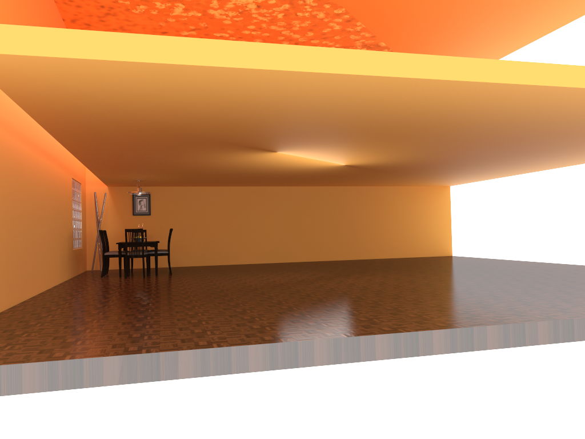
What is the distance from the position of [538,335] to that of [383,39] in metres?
7.07

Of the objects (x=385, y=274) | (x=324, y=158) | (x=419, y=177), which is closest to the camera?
(x=324, y=158)

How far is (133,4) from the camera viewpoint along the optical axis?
7701 millimetres

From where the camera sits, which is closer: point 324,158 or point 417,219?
point 324,158

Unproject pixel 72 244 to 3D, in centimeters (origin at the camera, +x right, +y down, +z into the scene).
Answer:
(-377, 43, 867)

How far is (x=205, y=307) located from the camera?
4.72 metres

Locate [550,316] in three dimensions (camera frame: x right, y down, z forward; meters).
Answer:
(1.94, 0.73, 3.82)

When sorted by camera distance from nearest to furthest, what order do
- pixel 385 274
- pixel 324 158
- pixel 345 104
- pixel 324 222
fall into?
1. pixel 345 104
2. pixel 324 158
3. pixel 385 274
4. pixel 324 222

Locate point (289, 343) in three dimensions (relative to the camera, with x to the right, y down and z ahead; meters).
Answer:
(-0.02, 0.78, 3.18)

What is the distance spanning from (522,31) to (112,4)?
23.0 feet

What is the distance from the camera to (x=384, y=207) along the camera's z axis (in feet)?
39.5

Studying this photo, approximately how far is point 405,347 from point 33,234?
15.5 ft

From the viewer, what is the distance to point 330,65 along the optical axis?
3.30 m

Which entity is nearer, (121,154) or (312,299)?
(312,299)

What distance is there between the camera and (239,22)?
27.6 feet

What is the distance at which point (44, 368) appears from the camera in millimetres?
2819

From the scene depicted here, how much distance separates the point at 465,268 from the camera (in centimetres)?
856

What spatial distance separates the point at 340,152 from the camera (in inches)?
264

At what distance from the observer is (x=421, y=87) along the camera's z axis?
145 inches

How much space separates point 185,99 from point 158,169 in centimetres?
427

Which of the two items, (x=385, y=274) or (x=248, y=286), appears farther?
(x=385, y=274)

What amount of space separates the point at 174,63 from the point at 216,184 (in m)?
7.68

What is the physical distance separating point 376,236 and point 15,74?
9.64m
